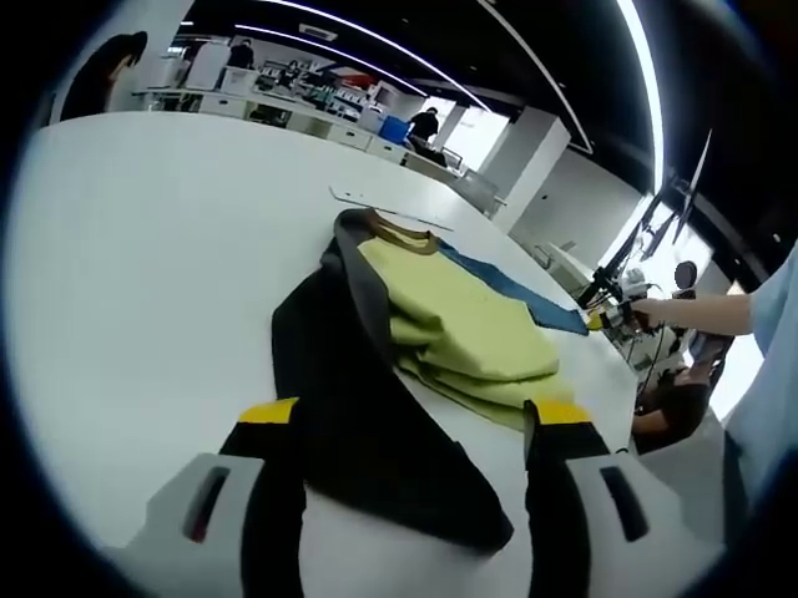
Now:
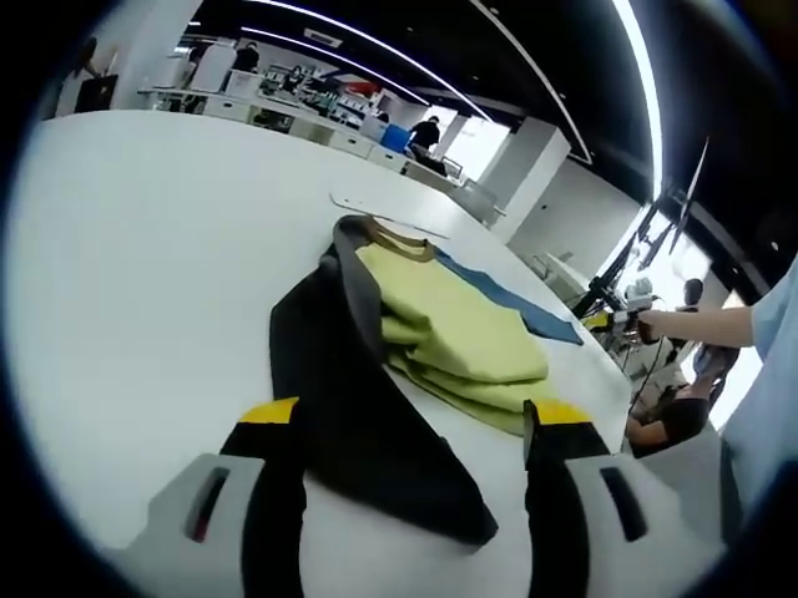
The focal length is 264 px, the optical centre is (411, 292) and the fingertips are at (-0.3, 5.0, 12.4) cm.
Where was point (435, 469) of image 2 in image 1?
[448, 475]
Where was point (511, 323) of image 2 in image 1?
[518, 315]
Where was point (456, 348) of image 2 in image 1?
[468, 347]
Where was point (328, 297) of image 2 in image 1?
[332, 297]
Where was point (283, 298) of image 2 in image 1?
[285, 300]
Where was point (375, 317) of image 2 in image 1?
[383, 316]
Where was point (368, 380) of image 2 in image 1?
[375, 382]
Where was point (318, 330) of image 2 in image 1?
[324, 334]
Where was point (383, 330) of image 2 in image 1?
[392, 331]
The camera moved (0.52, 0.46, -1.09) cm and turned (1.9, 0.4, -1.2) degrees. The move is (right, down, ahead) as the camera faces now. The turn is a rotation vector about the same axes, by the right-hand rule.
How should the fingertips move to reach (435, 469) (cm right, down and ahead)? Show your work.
Same point in image 1: (448, 475)
Lens distortion: too large to triangulate
Estimated depth ≈ 12.9 cm
Right of the camera ≈ 1.4 cm
Down from the camera ≈ 10.4 cm
From the fingertips = (right, down, depth) − fingertips = (1.4, 10.4, 12.9) − (-0.3, 5.0, 12.4) = (1.7, 5.4, 0.5) cm
Would the fingertips close on that exact spot? no
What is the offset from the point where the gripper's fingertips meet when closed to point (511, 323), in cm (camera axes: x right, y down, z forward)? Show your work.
Same point in image 1: (518, 315)
Lens distortion: small
Corrected for the turn = (518, 315) rotated by (-1.9, -0.4, 1.2) degrees = (516, 326)
Parallax in x = 516 − 511 = 5 px, too small to triangulate
Estimated depth ≈ 34.6 cm
Right of the camera ≈ 14.0 cm
Down from the camera ≈ 4.3 cm
From the fingertips = (right, down, depth) − fingertips = (14.0, 4.3, 34.6) − (-0.3, 5.0, 12.4) = (14.3, -0.7, 22.2) cm
Would the fingertips close on that exact spot? no
